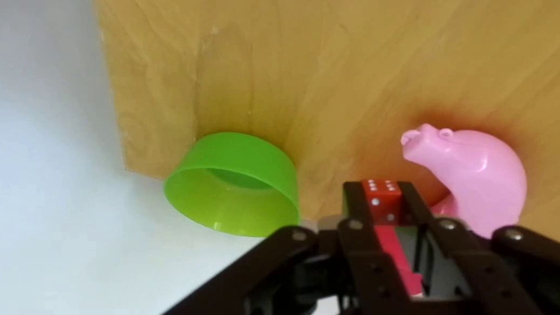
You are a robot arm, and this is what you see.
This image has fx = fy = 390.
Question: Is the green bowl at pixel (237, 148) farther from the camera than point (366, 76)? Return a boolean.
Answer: True

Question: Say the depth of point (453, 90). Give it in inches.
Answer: 10.1

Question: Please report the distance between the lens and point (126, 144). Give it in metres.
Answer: 0.387

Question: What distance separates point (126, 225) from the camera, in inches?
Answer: 21.4

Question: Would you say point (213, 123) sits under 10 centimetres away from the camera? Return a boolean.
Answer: False

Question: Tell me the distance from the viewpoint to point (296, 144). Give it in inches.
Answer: 13.3

